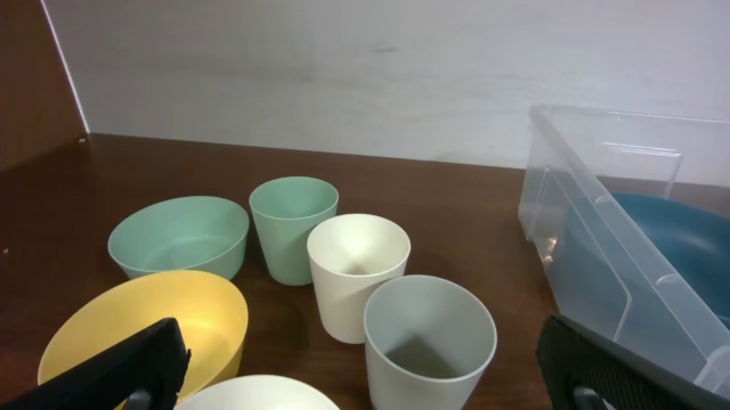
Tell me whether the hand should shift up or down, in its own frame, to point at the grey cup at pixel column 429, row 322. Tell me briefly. It's down.
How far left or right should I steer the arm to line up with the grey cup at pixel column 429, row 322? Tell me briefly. It comes to 0.045 meters right.
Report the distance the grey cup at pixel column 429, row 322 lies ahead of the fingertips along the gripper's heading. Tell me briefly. 0.127 meters ahead.
